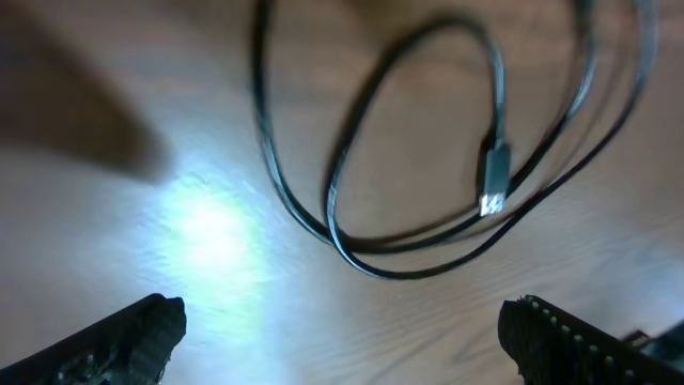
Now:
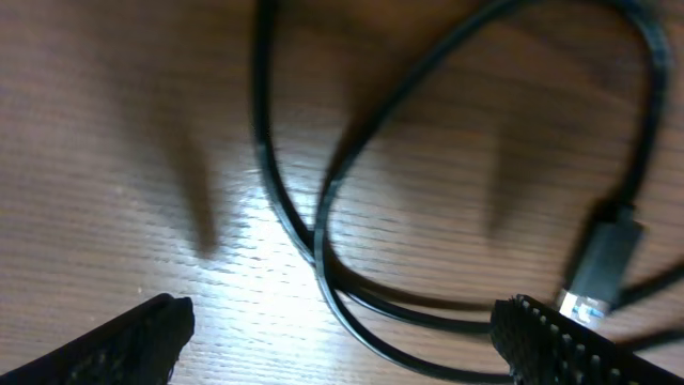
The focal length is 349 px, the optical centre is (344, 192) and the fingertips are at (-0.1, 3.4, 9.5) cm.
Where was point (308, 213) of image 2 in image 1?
[317, 212]
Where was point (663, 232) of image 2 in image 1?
[521, 142]
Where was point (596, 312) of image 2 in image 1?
[500, 199]
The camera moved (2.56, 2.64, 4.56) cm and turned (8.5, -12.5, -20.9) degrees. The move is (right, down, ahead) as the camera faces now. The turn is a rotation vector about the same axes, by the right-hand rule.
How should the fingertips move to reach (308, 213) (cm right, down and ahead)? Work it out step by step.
Same point in image 1: (317, 212)
Lens distortion: small
Without the rotation = (317, 212) rotated by (-8.5, 12.5, 20.9) degrees = (377, 267)
Shift in x = 377 - 308 = 69 px
Pixels from centre = 377 - 344 = 33 px
Depth = (focal length · move right - pixels from centre · move ahead) / shift = (349 · 2.56 - 33 · 4.56) / 69 = (893.44 - 150.48) / 69 = 742.96 / 69 = 10.8 cm
Right of the camera = (x - centre x) · depth / focal length = (308 - 344) · 10.8 / 349 = -1.1 cm
Down from the camera = (y - centre y) · depth / focal length = (213 - 192) · 10.8 / 349 = 0.6 cm
From the fingertips = (right, down, depth) - fingertips = (-1.1, 0.6, 10.8) - (-0.1, 3.4, 9.5) = (-1.0, -2.8, 1.3) cm
Between the fingers? no
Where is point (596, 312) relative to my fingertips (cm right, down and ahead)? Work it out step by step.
Same point in image 1: (500, 199)
Lens distortion: small
Without the rotation = (500, 199) rotated by (-8.5, 12.5, 20.9) degrees = (582, 335)
Shift in y = 335 - 312 = 23 px
Pixels from centre = 335 - 192 = 143 px
Depth = (focal length · move down - pixels from centre · move ahead) / shift = (349 · 2.64 - 143 · 4.56) / 23 = (921.36 - 652.08) / 23 = 269.28 / 23 = 11.7 cm
Right of the camera ≈ 8.6 cm
Down from the camera ≈ 4.1 cm
From the fingertips = (right, down, depth) - fingertips = (8.6, 4.1, 11.7) - (-0.1, 3.4, 9.5) = (8.7, 0.7, 2.2) cm
Between the fingers? no
